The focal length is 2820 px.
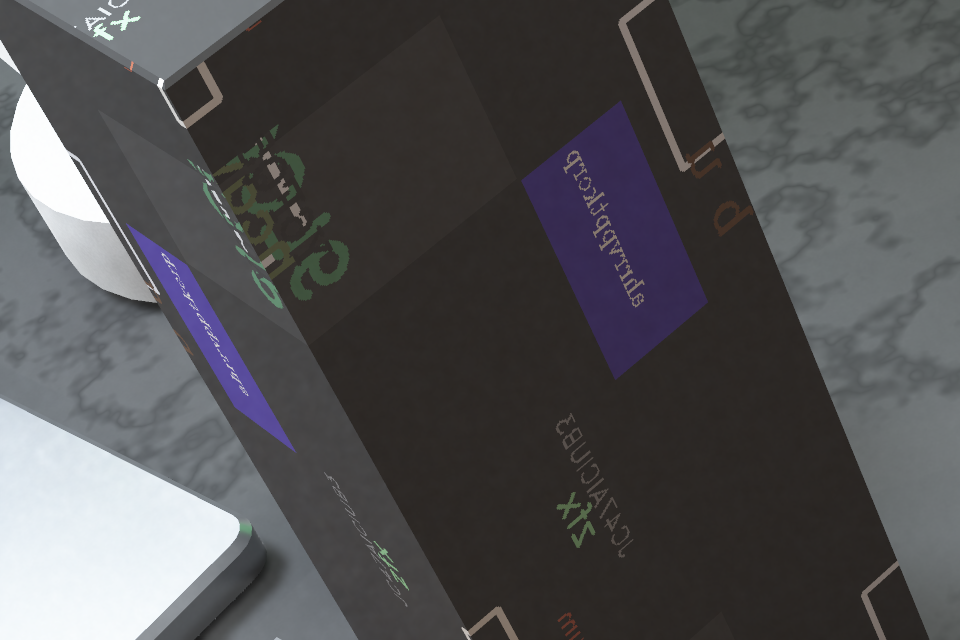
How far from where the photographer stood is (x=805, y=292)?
61.9 centimetres

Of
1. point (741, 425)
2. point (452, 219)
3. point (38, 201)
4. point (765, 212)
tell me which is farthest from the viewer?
point (38, 201)

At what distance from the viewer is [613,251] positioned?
1.426 ft

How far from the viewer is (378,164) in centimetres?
40.3

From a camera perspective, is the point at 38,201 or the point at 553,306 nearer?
the point at 553,306

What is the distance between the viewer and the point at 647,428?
0.452 meters

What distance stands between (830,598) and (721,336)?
64 mm

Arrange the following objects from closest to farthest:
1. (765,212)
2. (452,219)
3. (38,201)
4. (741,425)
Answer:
1. (452,219)
2. (741,425)
3. (765,212)
4. (38,201)

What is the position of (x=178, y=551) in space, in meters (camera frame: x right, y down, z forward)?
(-0.066, 0.051, 0.614)

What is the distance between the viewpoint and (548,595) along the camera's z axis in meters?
0.453

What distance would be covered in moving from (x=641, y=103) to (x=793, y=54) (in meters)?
0.266

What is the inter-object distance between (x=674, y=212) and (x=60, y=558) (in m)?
0.236

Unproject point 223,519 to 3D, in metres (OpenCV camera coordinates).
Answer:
(-0.056, 0.044, 0.617)

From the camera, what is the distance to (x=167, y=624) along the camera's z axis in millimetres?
601

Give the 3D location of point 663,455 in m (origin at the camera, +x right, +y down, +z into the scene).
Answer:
(0.030, 0.022, 0.457)

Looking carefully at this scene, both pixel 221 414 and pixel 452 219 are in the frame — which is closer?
pixel 452 219

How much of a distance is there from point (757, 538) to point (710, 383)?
3.4 cm

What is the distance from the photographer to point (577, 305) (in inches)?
17.10

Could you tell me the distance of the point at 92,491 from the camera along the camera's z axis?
2.104 feet

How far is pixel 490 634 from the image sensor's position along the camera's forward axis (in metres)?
0.449

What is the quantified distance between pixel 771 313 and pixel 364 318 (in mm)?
80

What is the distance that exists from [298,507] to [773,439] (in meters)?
0.083
